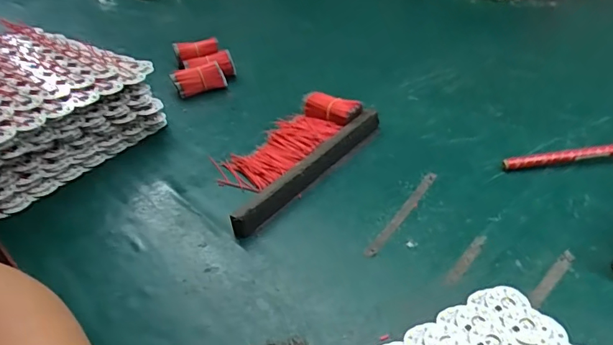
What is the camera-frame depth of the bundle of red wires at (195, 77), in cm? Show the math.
Edges: (175, 86), (223, 73)
Physical size parallel to the image plane ≈ 7.5 cm
Apparent size = √((223 - 175)² + (86 - 73)²) = 50 px
Focal length ≈ 470 px
Distance from the camera = focal length · physical size / apparent size = 470 · 7.5 / 50 = 70.5 cm
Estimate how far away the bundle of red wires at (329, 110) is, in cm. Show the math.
Edges: (304, 99), (360, 112)
Physical size parallel to the image plane ≈ 7.2 cm
Apparent size = √((360 - 304)² + (112 - 99)²) = 57 px
Distance from the camera = focal length · physical size / apparent size = 470 · 7.2 / 57 = 59.4 cm
